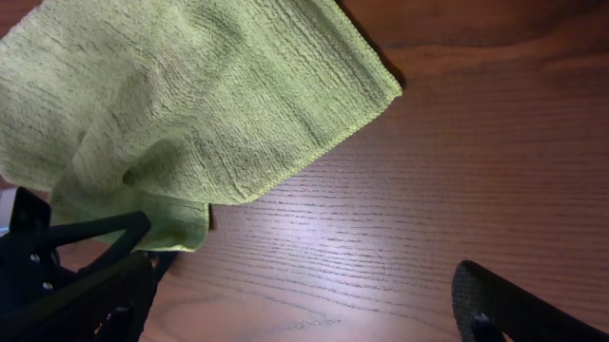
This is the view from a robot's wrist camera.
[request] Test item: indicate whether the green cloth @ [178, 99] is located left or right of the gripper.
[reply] left
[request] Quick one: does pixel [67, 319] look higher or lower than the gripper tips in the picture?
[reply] lower
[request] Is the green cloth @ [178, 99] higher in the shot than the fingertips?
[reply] yes
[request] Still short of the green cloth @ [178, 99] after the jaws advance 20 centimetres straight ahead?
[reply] no
